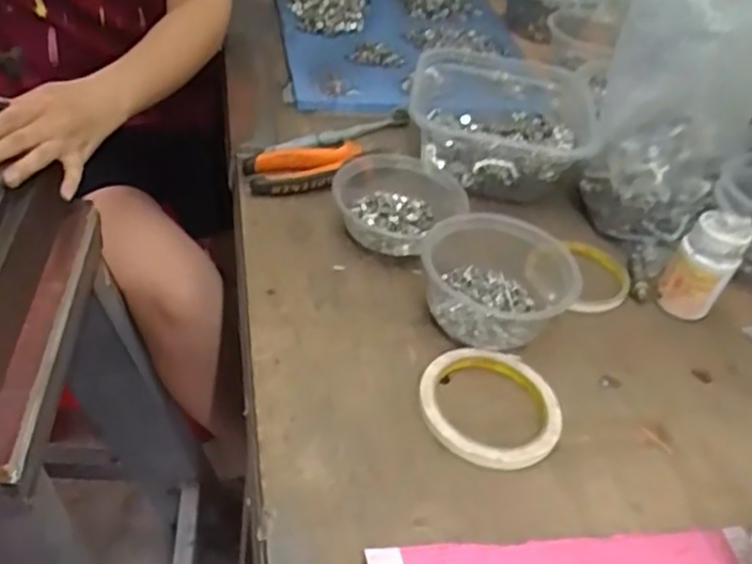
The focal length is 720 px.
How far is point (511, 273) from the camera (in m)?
0.54
